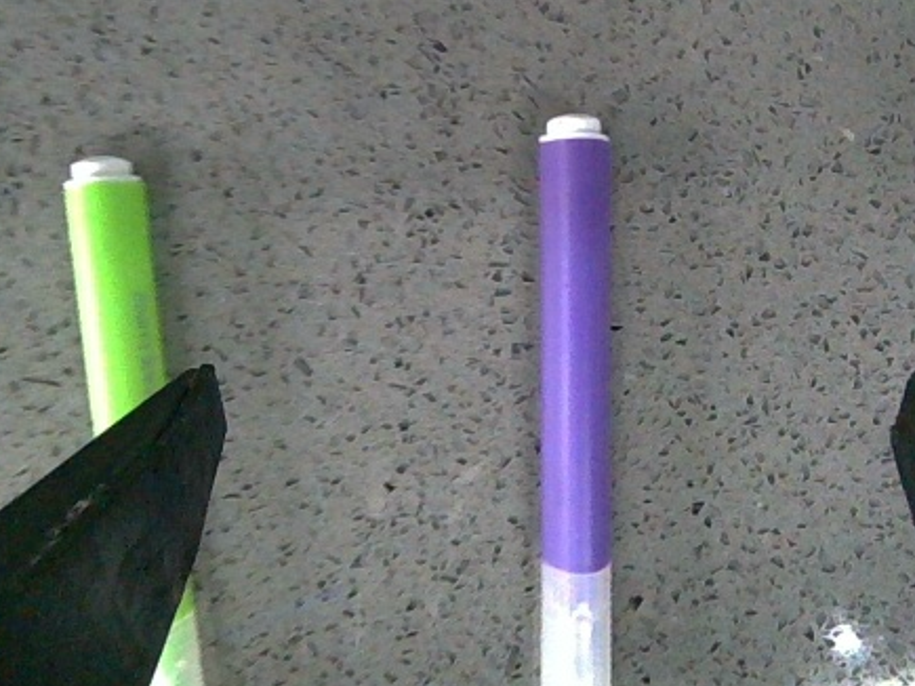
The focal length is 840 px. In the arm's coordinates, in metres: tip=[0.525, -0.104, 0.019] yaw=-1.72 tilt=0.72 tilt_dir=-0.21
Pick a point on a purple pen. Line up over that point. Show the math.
Purple pen: at (579, 381)
Spot straight below the gripper: (489, 397)
Offset right in the image ~ 0.019 m
Offset up in the image ~ 0.004 m
Image right, in the arm's axes = (cos(yaw), sin(yaw)) = (cos(-1.72), sin(-1.72)) = (-0.149, -0.989)
Image up, in the arm's axes = (-sin(yaw), cos(yaw)) = (0.989, -0.149)
Move = offset right * image right + offset up * image up = 0.019 * (-0.149, -0.989) + 0.004 * (0.989, -0.149) = (0.001, -0.019) m
Goal = tip + move = (0.525, -0.104) + (0.001, -0.019) = (0.526, -0.123) m
Length of the move = sqrt(0.001**2 + (-0.019)**2) = 0.019 m
Lined up before moving (within 0.02 m)? 0.019 < 0.02, so yes
